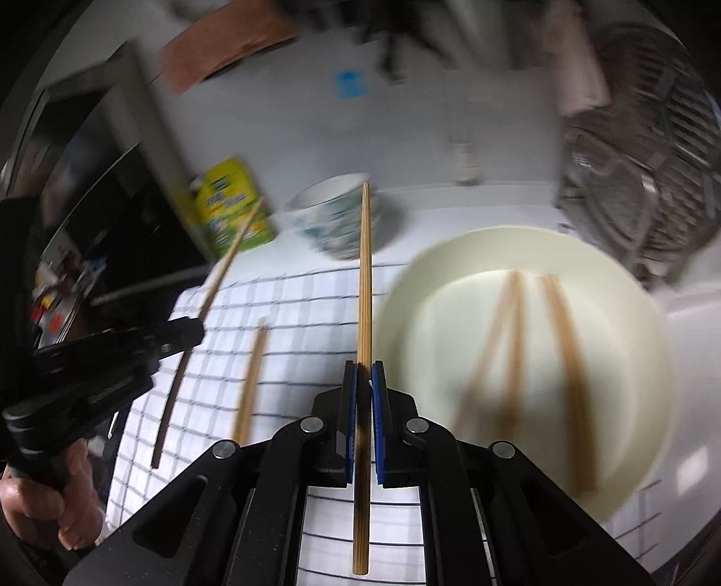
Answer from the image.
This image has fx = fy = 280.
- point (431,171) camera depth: 15.8 inches.
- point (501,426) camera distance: 7.5 inches.
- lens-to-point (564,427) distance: 6.7 inches.
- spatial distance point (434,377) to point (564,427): 5.1 inches.
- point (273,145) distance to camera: 15.0 inches.
